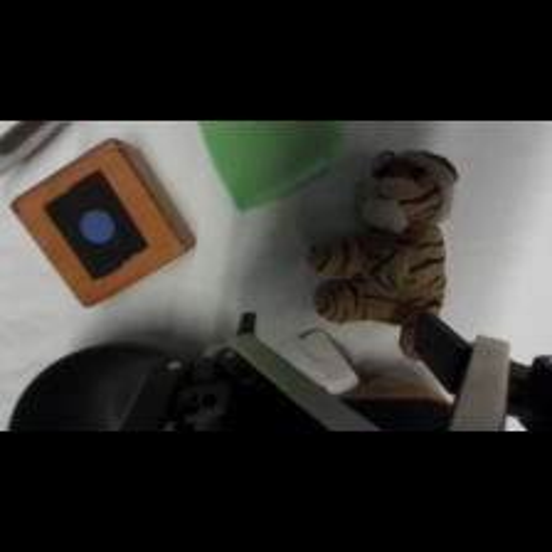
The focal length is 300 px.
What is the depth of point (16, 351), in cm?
25.7
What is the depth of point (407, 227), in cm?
20.5
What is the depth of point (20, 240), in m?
0.240
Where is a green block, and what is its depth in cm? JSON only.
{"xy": [257, 163], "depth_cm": 20.6}
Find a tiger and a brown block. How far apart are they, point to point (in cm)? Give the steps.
Tiger: at (393, 272), depth ≈ 20.4 cm
Brown block: at (151, 232), depth ≈ 20.8 cm
Gap in the image plane ≈ 16.9 cm
Depth gap = 20.8 − 20.4 = 0.4 cm
Distance = √(gap in the image plane² + depth gap²) = √(16.9² + 0.4²) = 16.9 cm
